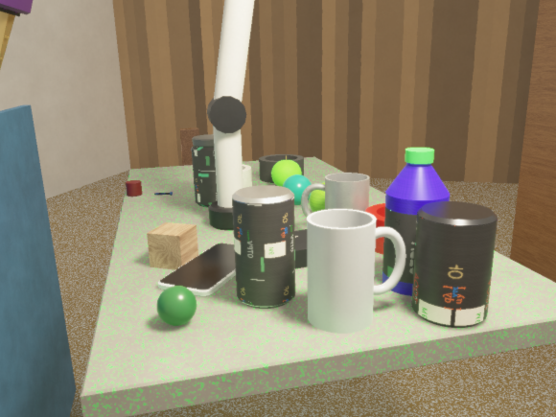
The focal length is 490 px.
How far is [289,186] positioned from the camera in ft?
2.952

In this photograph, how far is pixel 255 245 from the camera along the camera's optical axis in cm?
50.6

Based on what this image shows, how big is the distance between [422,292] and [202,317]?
22.4 centimetres

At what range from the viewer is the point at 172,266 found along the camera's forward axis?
2.093ft

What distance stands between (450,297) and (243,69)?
45.9 cm

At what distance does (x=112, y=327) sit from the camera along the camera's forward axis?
49.8 centimetres

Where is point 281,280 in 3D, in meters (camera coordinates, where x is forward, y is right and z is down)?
(0.521, 0.004, 0.076)

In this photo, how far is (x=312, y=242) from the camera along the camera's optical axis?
46.8cm

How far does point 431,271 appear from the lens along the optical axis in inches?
18.69

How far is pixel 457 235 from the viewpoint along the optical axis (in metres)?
0.453

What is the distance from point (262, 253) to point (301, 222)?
319 mm

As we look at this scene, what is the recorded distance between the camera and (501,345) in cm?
48.7

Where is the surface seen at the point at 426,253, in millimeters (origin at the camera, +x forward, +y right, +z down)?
(477, 143, 43)

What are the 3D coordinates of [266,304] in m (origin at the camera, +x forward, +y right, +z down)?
(0.523, -0.012, 0.102)

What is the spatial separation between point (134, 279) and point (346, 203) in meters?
0.306

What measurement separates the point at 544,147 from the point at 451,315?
66.86 inches

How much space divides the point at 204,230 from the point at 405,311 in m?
0.380

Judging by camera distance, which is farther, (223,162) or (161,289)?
(223,162)

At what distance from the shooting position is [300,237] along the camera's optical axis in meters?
0.672
